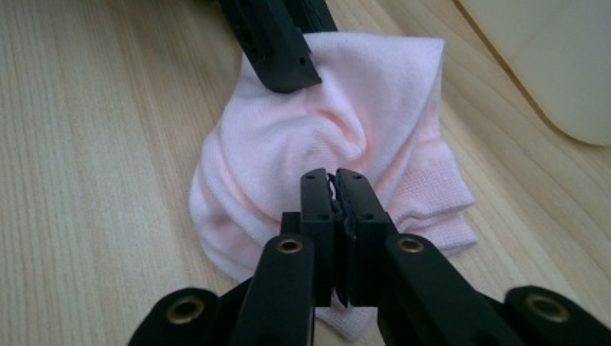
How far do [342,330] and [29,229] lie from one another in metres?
0.11

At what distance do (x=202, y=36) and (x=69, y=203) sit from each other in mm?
93

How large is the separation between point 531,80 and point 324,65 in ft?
0.35

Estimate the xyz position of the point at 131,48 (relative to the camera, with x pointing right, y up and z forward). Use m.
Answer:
(-0.080, 0.058, 0.144)

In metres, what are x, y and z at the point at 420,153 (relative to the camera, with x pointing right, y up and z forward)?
(0.039, 0.006, 0.105)

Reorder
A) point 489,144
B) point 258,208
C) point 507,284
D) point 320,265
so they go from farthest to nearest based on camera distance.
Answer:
point 489,144 → point 507,284 → point 258,208 → point 320,265

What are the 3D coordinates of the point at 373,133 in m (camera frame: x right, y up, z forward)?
(0.022, 0.013, 0.101)

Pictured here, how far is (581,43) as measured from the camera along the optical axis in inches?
4.79

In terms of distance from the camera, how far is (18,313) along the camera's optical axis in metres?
0.10

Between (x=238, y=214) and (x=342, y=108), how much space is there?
0.05m

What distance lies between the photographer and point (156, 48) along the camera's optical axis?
0.14m

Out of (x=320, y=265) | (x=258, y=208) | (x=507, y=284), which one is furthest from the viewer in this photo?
(x=507, y=284)

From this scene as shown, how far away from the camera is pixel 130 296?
103 mm

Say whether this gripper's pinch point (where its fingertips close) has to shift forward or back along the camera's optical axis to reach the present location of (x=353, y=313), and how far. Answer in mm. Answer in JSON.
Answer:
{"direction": "back", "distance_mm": 20}

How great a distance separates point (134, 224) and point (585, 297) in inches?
6.66

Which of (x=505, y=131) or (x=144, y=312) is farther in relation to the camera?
(x=505, y=131)

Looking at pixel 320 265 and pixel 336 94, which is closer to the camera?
pixel 320 265

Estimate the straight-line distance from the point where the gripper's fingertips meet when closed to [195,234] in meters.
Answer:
0.05

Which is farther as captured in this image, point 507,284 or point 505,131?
point 505,131

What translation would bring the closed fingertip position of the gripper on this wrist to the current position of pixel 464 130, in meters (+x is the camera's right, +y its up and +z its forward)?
(0.064, 0.026, 0.030)

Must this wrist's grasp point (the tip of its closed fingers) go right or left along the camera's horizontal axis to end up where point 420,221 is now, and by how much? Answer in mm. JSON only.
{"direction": "right", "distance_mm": 29}

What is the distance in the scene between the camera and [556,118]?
5.60 inches

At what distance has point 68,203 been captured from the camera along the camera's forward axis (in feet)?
0.37

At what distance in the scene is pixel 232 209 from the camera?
93 mm

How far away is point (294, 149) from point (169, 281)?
6.2 cm

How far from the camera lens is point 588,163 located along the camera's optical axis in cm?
14.1

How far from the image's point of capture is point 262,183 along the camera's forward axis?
0.308ft
